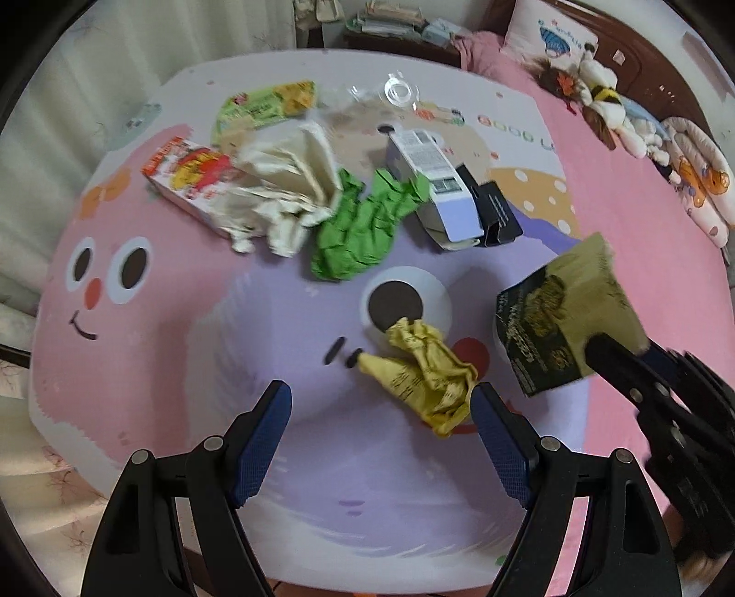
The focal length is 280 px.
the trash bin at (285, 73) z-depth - trash bin not visible
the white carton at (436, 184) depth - 18.8 centimetres
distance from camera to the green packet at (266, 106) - 22.7 centimetres
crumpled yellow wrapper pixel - (422, 372)
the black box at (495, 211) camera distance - 18.3 centimetres
